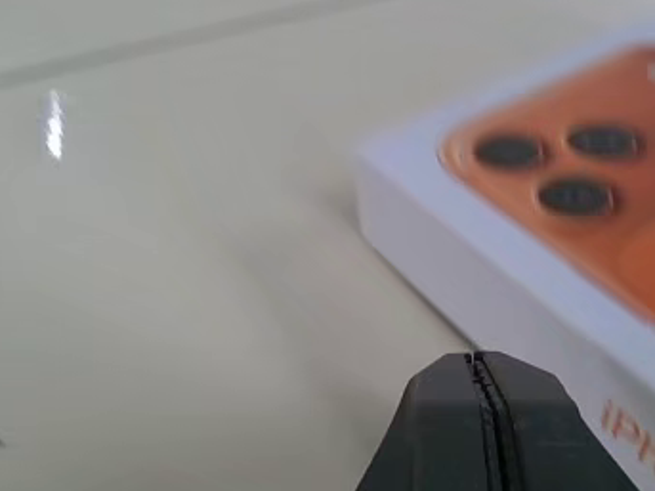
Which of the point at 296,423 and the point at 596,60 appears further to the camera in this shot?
the point at 596,60

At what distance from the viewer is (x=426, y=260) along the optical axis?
0.15 meters

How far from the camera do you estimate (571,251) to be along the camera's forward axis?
13.6 centimetres

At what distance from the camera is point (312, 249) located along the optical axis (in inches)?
6.70

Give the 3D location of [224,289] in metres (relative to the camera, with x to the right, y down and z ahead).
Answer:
(-0.021, 0.009, 0.157)

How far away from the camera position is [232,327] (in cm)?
14.8

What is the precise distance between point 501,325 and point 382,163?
0.140ft

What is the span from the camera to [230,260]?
16.4 centimetres

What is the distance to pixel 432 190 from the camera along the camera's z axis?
0.15 m

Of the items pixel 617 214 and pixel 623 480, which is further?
pixel 617 214

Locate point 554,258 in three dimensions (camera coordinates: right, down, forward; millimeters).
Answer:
(41, 2, 135)

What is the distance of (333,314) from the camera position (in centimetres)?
15.4

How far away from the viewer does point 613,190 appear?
14.9 centimetres

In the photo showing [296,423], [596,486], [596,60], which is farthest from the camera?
[596,60]

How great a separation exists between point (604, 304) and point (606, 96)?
70 millimetres

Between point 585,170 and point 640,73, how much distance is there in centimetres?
4.5

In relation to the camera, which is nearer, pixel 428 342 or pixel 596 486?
pixel 596 486

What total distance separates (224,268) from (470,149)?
0.06m

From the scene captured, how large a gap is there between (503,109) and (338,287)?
0.182 ft

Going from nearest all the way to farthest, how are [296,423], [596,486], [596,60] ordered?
[596,486]
[296,423]
[596,60]

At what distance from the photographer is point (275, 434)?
0.420 ft

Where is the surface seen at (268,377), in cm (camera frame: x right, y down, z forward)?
(-1.1, 2.4, 13.9)

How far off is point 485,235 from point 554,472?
0.261 feet
